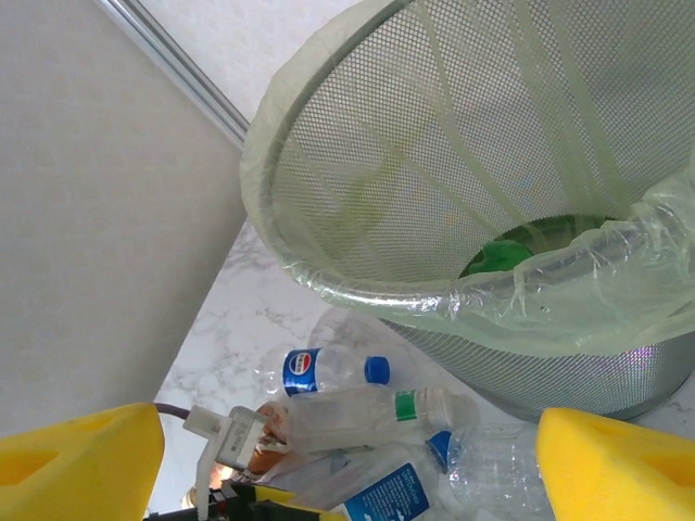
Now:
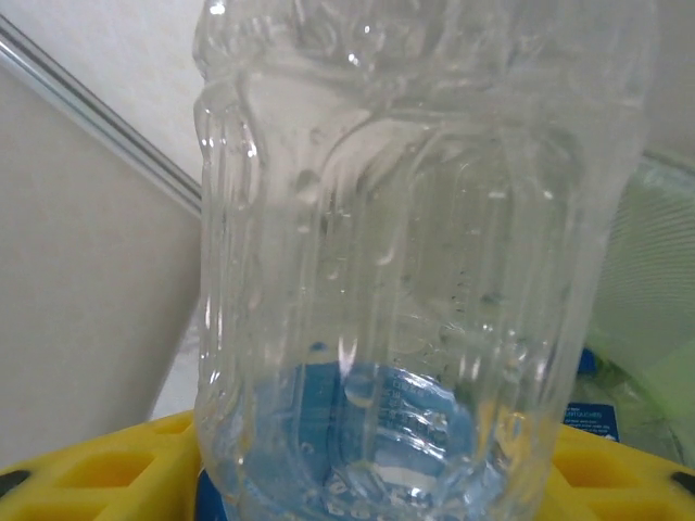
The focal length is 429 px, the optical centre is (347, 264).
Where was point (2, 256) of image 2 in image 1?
[76, 158]
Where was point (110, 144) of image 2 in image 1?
[171, 74]
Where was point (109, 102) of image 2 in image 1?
[172, 32]
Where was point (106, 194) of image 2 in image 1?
[166, 119]
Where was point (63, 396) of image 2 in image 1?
[119, 293]
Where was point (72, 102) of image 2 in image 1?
[141, 30]
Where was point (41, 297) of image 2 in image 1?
[106, 200]
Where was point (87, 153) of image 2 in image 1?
[151, 80]
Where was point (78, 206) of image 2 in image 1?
[141, 126]
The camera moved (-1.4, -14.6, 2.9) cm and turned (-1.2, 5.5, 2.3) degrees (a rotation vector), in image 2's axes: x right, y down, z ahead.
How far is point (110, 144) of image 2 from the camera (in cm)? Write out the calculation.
Same point in image 1: (171, 74)
Lens distortion: small
With the camera's turn undone = (171, 74) rotated by (1.2, -5.5, -2.3) degrees = (110, 62)
Disparity in y = 62 − 144 = -82 px
Pixels from centre = 62 − 264 = -202 px
Depth = (focal length × move down − pixels from centre × move ahead) ÷ disparity = (429 × (-14.6) − (-202) × 2.9) ÷ (-82) = (-6263.4 − (-585.8)) ÷ (-82) = -5677.6 ÷ (-82) = 69.2 cm
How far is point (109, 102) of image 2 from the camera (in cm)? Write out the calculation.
Same point in image 1: (172, 32)
Lens distortion: small
With the camera's turn undone = (172, 32) rotated by (1.2, -5.5, -2.3) degrees = (109, 17)
Disparity in y = 17 − 102 = -85 px
Pixels from centre = 17 − 264 = -247 px
Depth = (focal length × move down − pixels from centre × move ahead) ÷ disparity = (429 × (-14.6) − (-247) × 2.9) ÷ (-85) = (-6263.4 − (-716.3)) ÷ (-85) = -5547.1 ÷ (-85) = 65.3 cm
